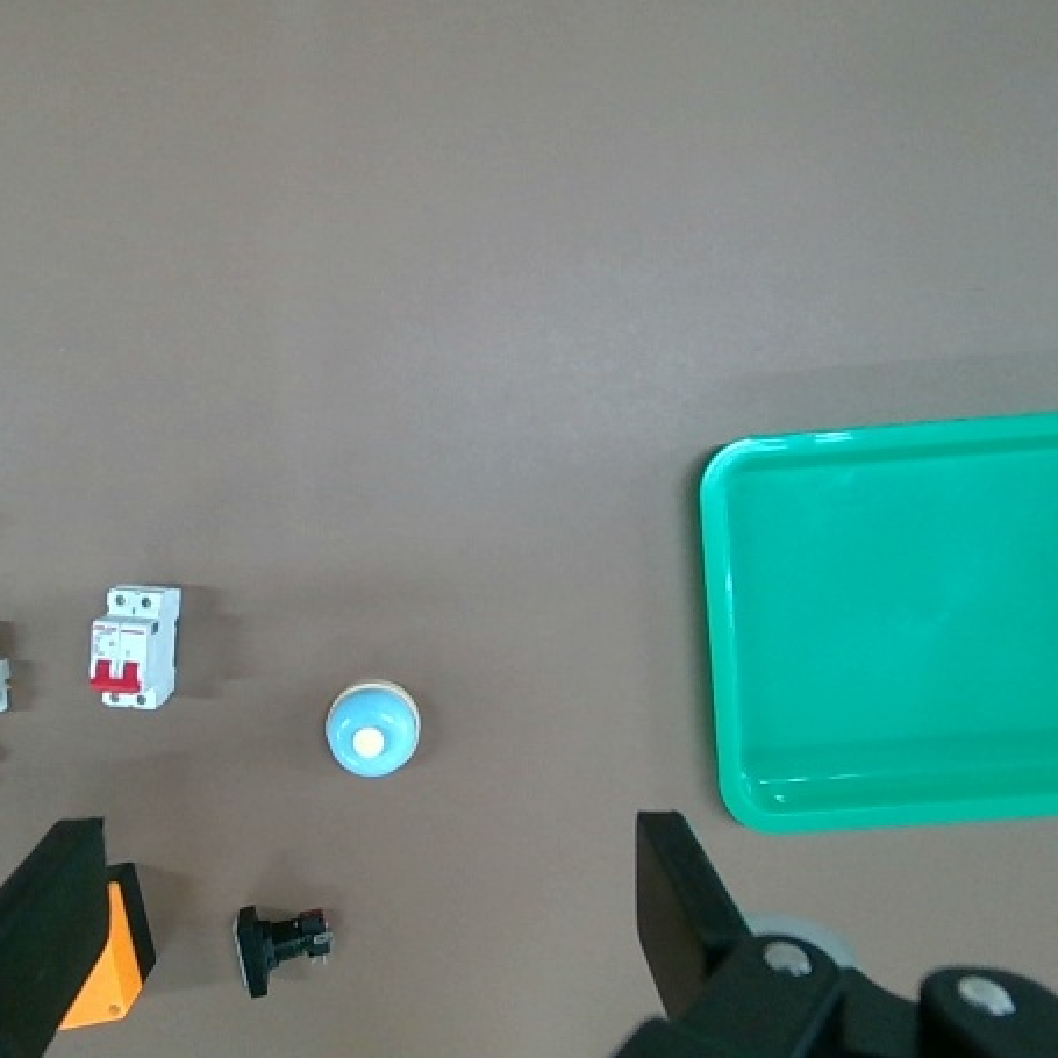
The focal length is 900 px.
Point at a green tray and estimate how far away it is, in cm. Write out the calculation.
Pixel: (940, 594)
Opposite edges: (932, 424), (958, 819)
Size in the image = sqrt((958 - 932)^2 + (819 - 424)^2) = 396 px
Physical size: about 26.3 cm
Depth = focal length * physical size / size in the image = 900 * 26.3 / 396 = 59.8 cm
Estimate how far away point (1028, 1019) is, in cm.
9.1
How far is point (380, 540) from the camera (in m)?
0.621
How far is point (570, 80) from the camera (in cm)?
60.2
